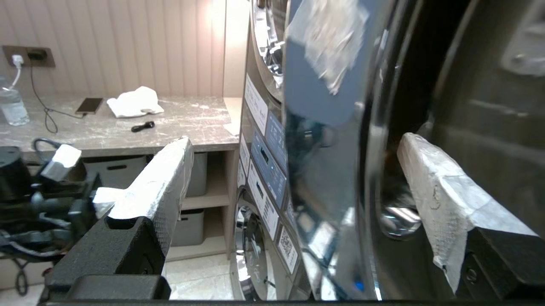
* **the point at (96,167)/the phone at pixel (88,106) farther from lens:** the phone at pixel (88,106)
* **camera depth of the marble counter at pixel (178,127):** 126 centimetres
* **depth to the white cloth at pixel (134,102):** 126 centimetres
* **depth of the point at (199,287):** 158 centimetres
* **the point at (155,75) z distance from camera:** 141 centimetres
